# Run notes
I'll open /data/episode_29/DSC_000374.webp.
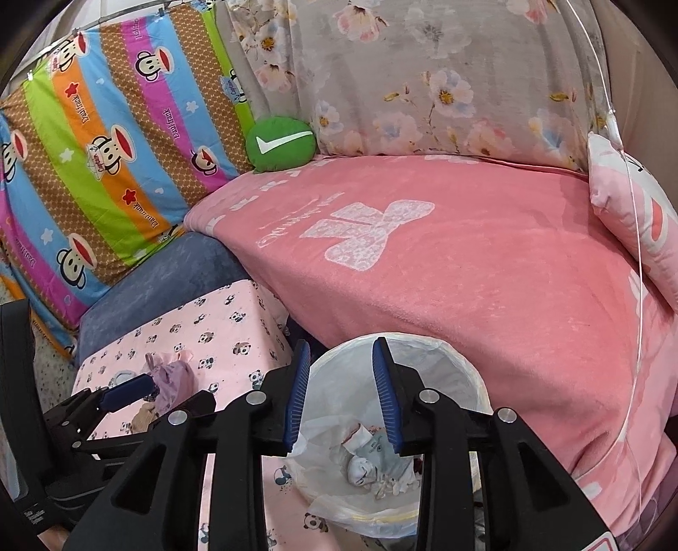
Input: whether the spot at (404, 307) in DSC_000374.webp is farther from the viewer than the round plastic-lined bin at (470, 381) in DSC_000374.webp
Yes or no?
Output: yes
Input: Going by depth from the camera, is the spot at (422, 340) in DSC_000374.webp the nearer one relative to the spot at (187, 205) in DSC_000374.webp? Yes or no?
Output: yes
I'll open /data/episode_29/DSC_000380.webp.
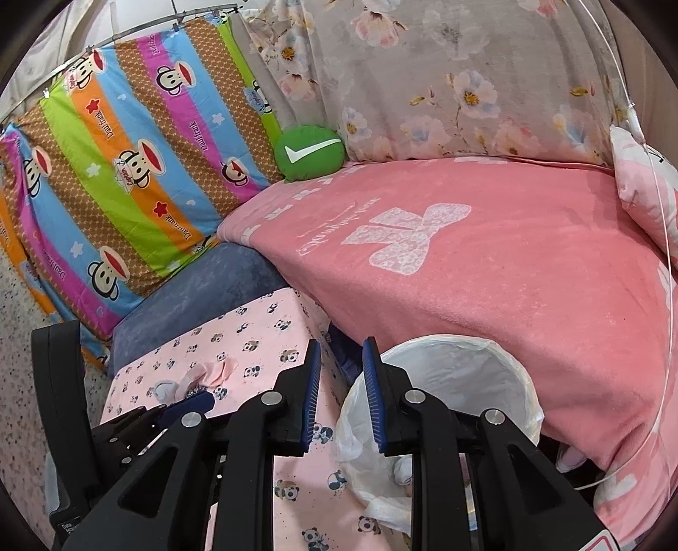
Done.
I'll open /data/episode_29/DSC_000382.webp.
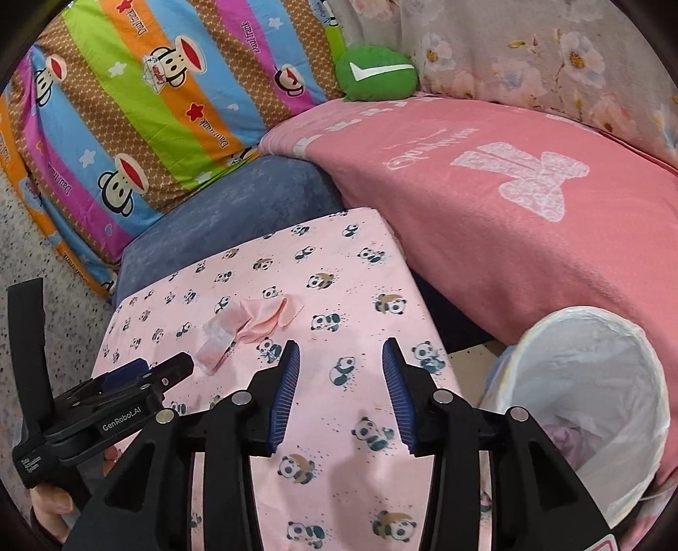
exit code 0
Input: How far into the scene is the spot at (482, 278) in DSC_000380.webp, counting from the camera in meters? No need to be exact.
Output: 0.36
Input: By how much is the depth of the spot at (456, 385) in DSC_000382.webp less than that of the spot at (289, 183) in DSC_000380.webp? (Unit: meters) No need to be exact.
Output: 1.04
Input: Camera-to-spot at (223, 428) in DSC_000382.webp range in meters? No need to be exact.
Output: 0.06
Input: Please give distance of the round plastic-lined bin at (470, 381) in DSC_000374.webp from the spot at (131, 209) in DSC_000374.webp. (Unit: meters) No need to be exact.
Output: 1.21
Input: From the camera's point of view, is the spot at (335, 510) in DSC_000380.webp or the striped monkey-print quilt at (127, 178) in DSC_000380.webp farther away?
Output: striped monkey-print quilt at (127, 178) in DSC_000380.webp
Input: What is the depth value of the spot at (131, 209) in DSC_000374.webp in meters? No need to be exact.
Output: 0.79
